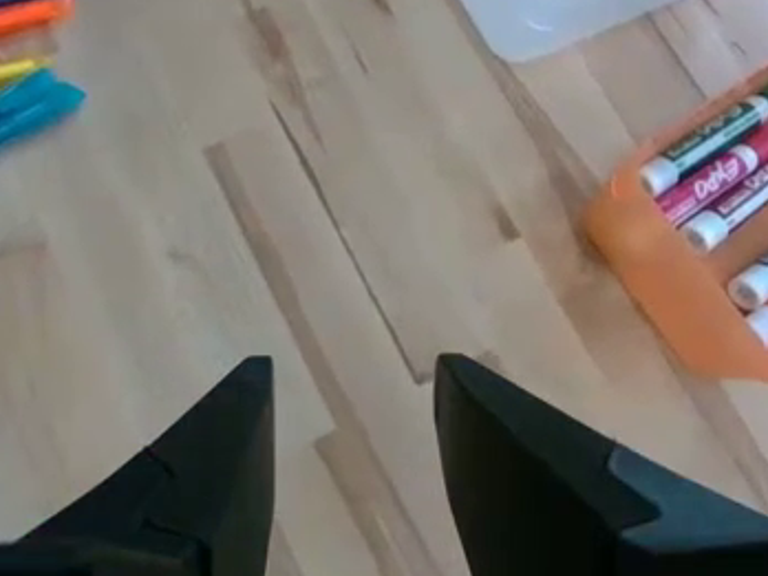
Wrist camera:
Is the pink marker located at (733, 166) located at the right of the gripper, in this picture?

yes

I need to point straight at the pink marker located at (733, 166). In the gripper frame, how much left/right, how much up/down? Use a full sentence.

Aligning the claw with the pink marker located at (733, 166) in the gripper's own frame takes 0.217 m right and 0.025 m down.

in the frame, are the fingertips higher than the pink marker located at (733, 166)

No.

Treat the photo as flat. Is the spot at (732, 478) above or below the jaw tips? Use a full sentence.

In the photo, the spot at (732, 478) is below the jaw tips.

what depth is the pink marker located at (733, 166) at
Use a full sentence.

The pink marker located at (733, 166) is at a depth of 0.377 m.

